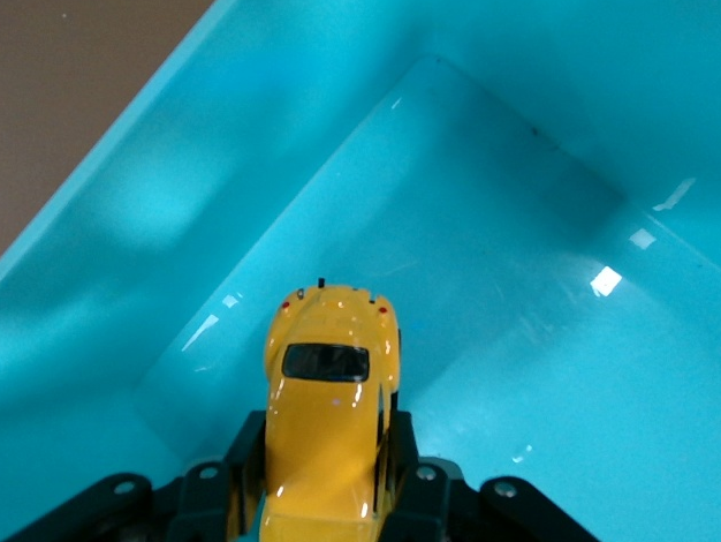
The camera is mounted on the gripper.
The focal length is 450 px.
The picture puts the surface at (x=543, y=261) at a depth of 190 mm.
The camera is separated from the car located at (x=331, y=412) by 128 mm.
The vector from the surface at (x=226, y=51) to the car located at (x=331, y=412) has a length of 103 mm.
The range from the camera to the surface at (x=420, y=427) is 193 mm.
